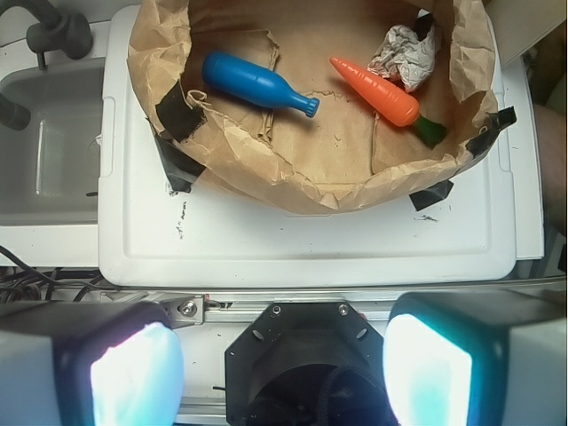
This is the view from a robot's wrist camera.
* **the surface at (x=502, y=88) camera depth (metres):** 0.288
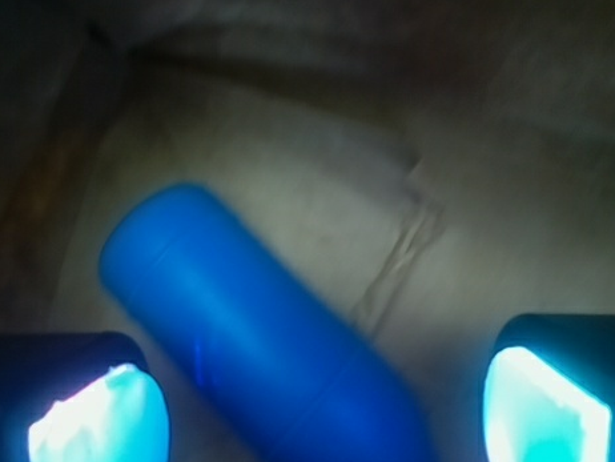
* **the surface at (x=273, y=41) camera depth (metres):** 0.115
